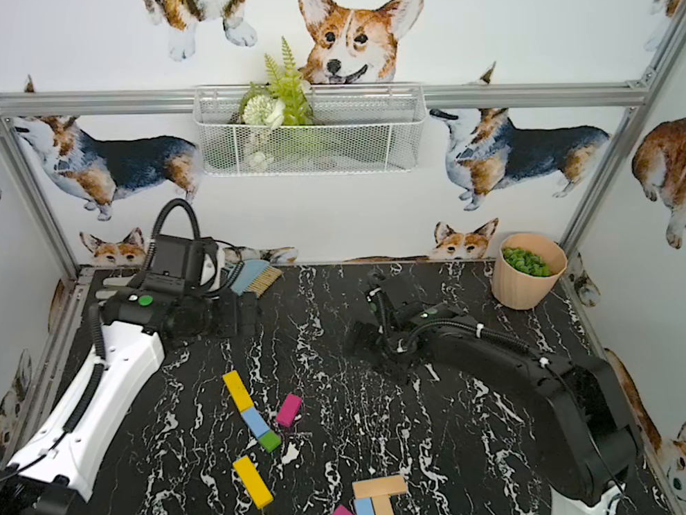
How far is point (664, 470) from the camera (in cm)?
96.2
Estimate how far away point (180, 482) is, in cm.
90.9
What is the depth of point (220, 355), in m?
1.083
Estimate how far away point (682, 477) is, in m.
0.916
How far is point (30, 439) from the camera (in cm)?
46.3
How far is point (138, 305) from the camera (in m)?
0.571
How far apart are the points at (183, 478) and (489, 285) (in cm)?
79.2
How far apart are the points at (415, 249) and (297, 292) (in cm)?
31.7
